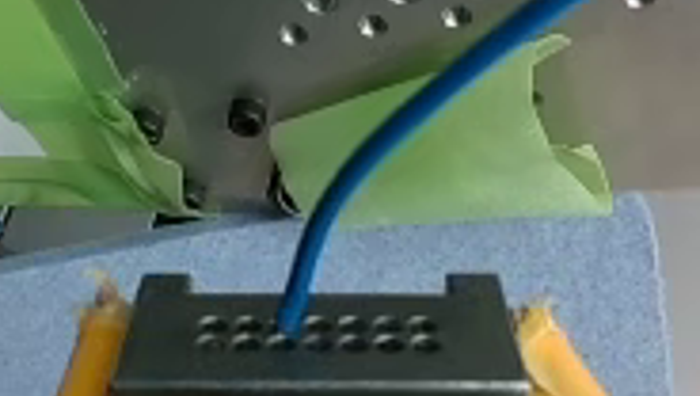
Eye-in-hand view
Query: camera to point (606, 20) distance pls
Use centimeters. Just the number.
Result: 26.0
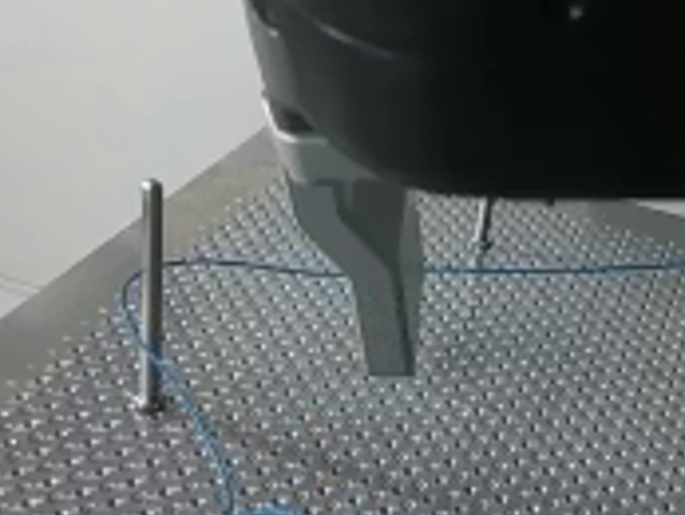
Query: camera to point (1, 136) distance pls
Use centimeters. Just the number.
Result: 198.5
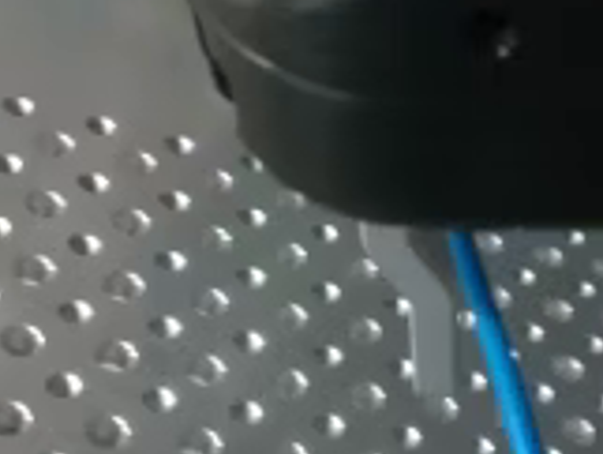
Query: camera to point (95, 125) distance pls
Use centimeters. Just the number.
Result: 31.2
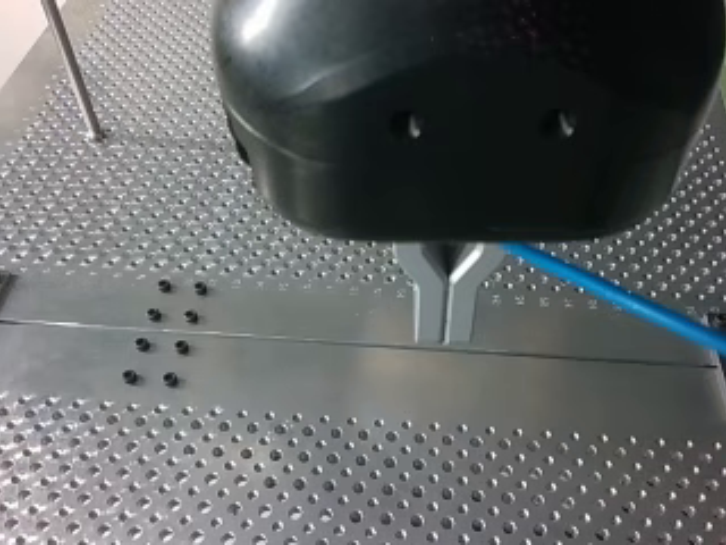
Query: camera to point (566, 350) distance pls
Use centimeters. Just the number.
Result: 53.5
